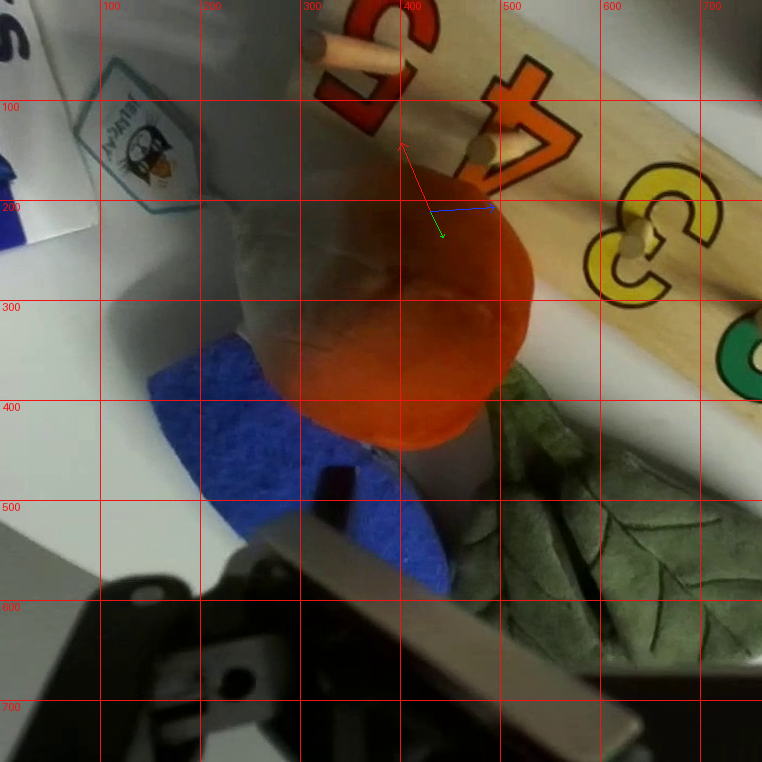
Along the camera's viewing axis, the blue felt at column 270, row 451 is 26.5cm out.
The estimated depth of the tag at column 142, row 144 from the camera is 25.5cm.
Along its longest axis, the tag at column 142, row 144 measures 5.1cm.
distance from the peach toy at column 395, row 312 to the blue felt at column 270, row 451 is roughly 10.3cm
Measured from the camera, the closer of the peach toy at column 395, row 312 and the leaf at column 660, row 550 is the peach toy.
